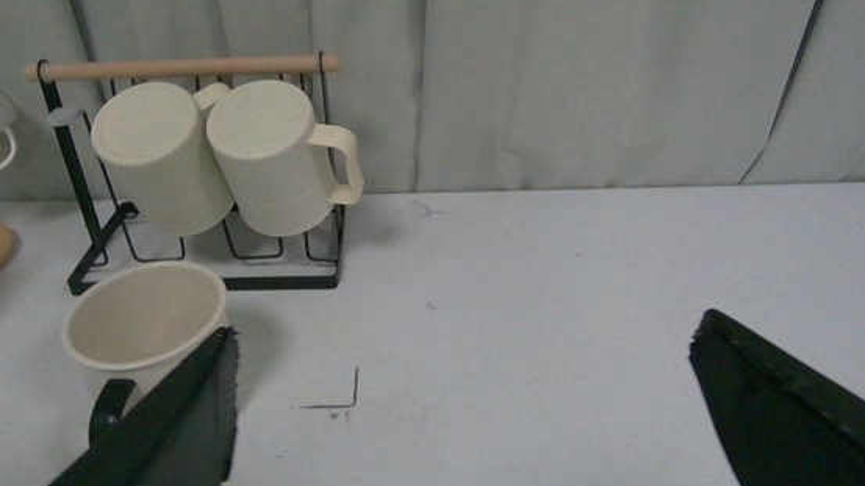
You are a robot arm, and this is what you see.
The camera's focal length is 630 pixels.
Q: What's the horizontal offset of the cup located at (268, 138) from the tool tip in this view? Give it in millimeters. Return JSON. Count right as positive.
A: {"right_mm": -89}
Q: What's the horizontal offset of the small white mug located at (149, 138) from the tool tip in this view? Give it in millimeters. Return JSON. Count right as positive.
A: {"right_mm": -170}
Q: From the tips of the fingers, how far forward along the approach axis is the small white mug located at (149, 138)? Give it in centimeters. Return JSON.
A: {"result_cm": 30.3}
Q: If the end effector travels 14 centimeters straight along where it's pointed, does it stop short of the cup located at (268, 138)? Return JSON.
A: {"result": true}
